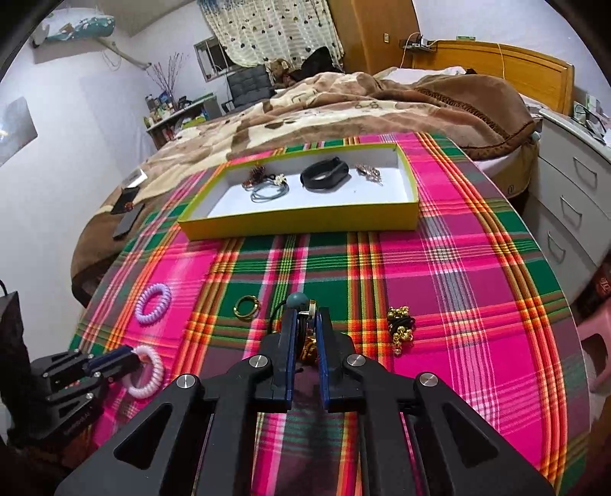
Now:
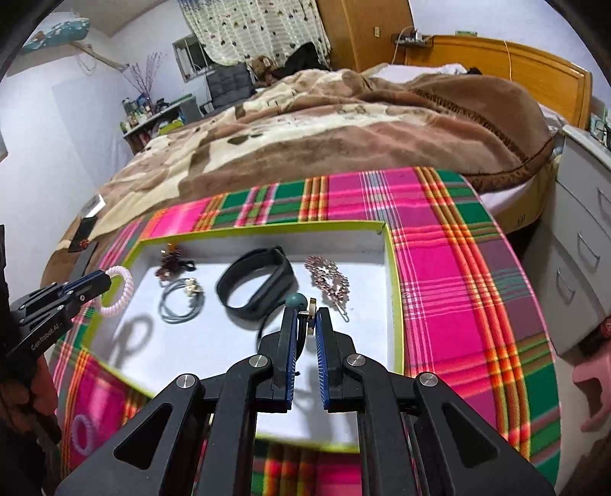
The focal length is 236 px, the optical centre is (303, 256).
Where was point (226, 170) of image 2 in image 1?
[268, 145]
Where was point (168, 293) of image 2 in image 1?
[257, 191]
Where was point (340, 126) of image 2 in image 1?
[359, 115]
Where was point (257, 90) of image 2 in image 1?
[276, 91]
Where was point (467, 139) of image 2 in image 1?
[460, 124]
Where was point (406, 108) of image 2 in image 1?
[412, 104]
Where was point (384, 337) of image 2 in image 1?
[404, 191]
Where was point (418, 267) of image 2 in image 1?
[418, 169]
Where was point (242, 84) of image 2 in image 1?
[262, 85]
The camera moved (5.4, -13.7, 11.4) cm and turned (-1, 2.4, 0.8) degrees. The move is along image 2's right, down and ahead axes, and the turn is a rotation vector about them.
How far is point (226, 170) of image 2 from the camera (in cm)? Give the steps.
Same point in image 1: (268, 145)
Lens distortion: too large to triangulate
Estimated depth ≈ 53.4 cm
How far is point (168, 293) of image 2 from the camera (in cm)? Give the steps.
Same point in image 1: (257, 191)
Lens distortion: too large to triangulate
Estimated depth ≈ 21.0 cm
